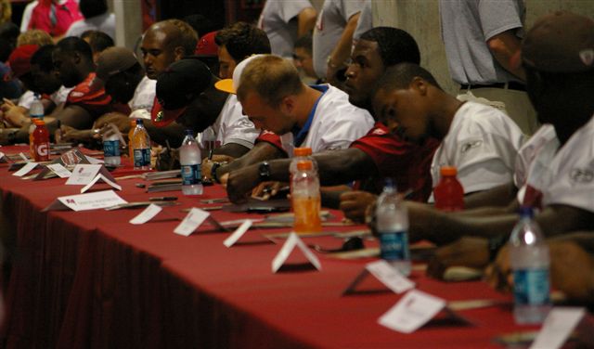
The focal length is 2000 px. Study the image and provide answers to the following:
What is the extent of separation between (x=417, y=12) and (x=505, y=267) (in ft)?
21.6

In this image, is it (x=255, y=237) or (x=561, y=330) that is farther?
(x=255, y=237)

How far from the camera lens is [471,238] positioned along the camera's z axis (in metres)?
4.22

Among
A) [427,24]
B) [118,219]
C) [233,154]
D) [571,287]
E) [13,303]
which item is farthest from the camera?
[427,24]

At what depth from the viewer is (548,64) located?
4.40 m

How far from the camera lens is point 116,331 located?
5463mm

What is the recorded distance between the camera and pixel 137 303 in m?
5.12

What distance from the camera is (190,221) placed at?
5564mm

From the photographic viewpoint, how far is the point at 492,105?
23.8 ft

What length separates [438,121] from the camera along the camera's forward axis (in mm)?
5731

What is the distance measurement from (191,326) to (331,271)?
1.10 feet

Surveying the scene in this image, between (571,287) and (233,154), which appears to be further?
(233,154)

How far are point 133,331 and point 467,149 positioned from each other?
1.06 metres

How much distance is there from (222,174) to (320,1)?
7.23m

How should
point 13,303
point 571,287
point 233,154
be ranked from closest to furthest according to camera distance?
1. point 571,287
2. point 13,303
3. point 233,154

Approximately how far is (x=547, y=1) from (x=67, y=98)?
5.15m

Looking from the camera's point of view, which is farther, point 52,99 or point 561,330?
point 52,99

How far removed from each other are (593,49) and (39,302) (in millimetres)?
2965

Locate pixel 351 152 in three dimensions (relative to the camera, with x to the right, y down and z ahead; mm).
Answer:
(174, -70, 6409)

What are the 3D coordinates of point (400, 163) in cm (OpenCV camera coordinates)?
(34, -3, 649)

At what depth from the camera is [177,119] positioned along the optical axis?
862cm

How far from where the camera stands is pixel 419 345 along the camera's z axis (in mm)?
3175

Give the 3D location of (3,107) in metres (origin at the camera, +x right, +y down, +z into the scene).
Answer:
(-2.04, -0.47, 13.88)
